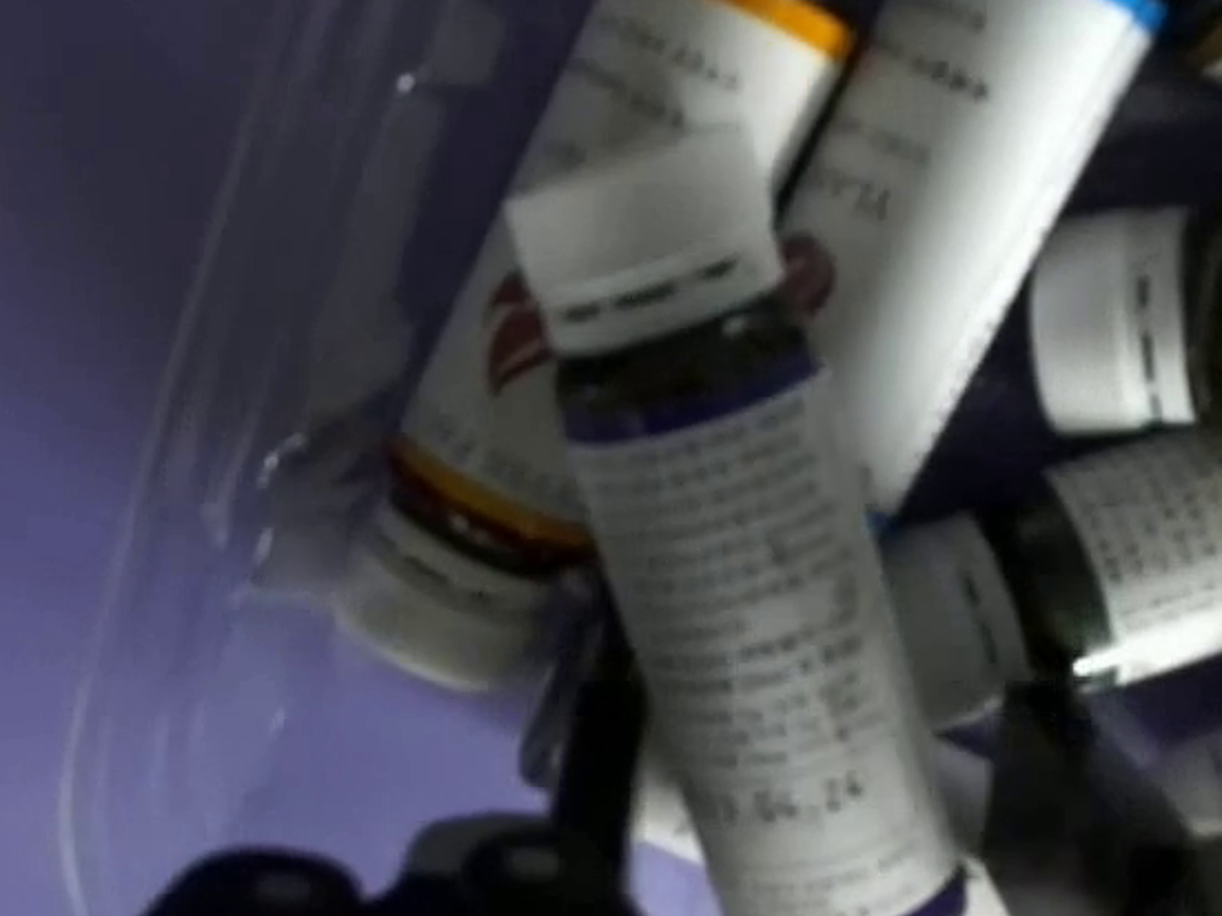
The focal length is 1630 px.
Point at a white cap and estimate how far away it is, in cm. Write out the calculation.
Position in the image: (646, 245)
Edge pixels: (528, 281), (770, 201)
Span in pixels = √((770 - 528)² + (281 - 201)²) = 255 px
Physical span ≈ 2.1 cm
Depth = focal length · physical span / span in pixels = 1630 · 2.1 / 255 = 13.4 cm
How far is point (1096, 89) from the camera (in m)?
0.15
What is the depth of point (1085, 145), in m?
0.15
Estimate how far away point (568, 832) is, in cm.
13.0
